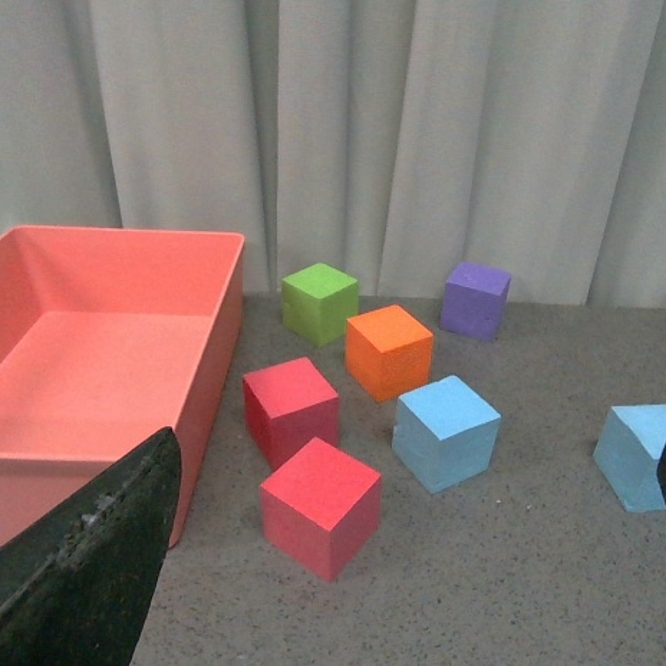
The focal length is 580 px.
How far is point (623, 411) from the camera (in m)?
0.464
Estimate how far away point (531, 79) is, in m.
0.589
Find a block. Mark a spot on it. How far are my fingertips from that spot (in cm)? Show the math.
Where the fingertips would meet: at (420, 449), depth ≈ 10.2 cm
Block: at (320, 501), depth ≈ 37.0 cm
Forward = object depth − fingertip depth = 37.0 − 10.2 = 26.8 cm
Right of the fingertips ≈ -3.7 cm
Down from the fingertips ≈ 8.2 cm
Distance = √(forward² + right² + down²) = √(26.8² + (-3.7)² + 8.2²) = 28.3 cm
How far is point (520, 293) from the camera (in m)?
0.726
